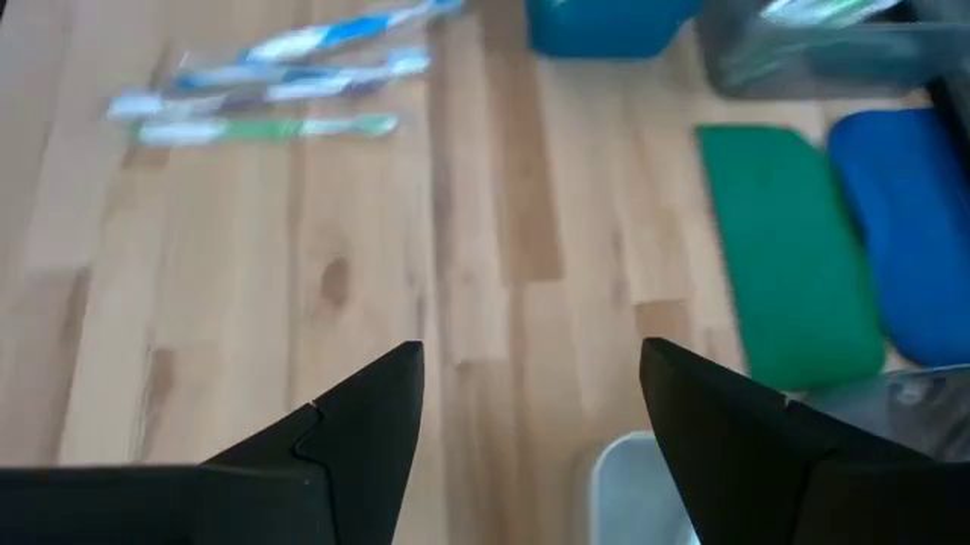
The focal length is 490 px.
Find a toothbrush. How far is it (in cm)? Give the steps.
Position in the image: (193, 130)
Edges: (135, 135), (395, 123)
Size in the image = sqrt((395 - 135)**2 + (135 - 123)**2) = 260 px
True size ~ 18.5 cm
Depth = focal length * true size / size in the image = 490 * 18.5 / 260 = 34.9 cm
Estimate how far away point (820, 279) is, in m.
0.341
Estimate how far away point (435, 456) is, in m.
0.293
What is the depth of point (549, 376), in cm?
31.2
